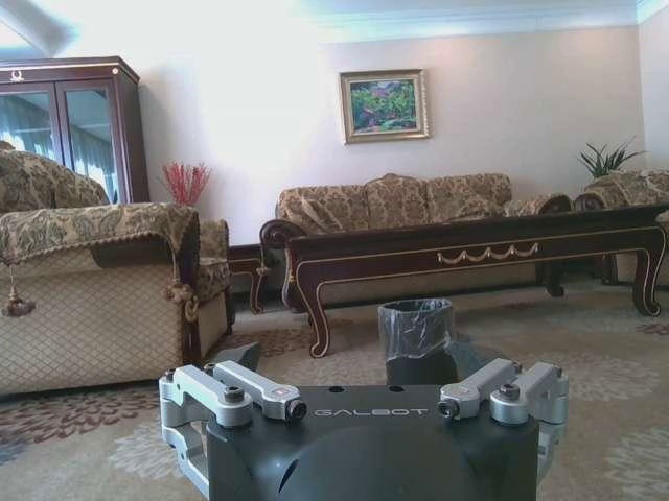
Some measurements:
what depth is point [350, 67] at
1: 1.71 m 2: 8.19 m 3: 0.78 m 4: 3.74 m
4
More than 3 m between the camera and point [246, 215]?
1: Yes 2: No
1
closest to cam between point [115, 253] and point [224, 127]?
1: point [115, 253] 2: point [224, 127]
1
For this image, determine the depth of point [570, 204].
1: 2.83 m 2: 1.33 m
1
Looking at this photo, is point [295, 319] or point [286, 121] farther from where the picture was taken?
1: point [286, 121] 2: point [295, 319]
1
